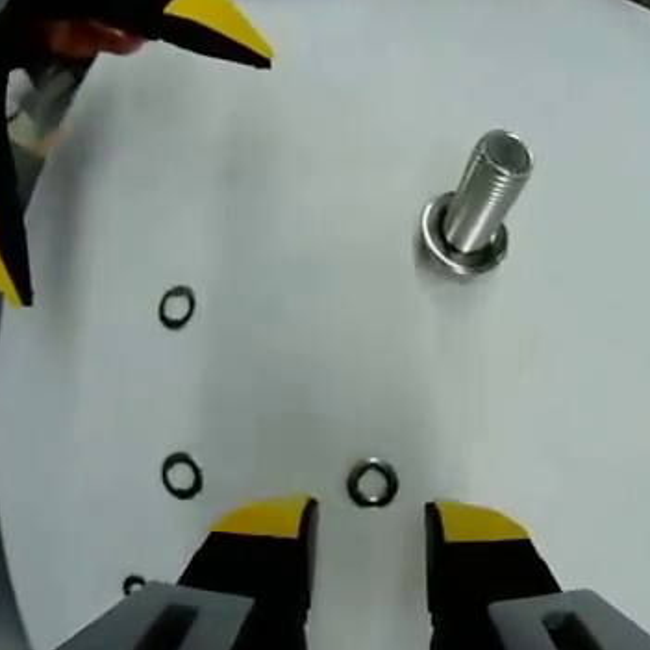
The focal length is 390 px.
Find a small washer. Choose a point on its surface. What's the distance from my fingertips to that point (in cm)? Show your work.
Where the fingertips would meet: pixel (366, 512), depth ≈ 12.5 cm
Small washer: pixel (373, 484), depth ≈ 13.9 cm
Ahead = object depth - fingertip depth = 13.9 - 12.5 = 1.4 cm
Right of the fingertips ≈ 0.3 cm
Down from the fingertips ≈ -0.5 cm
Total distance = √(ahead² + right² + down²) = √(1.4² + 0.3² + (-0.5)²) = 1.5 cm
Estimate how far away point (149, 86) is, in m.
0.194
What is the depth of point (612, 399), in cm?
14.6
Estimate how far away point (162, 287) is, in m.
0.158
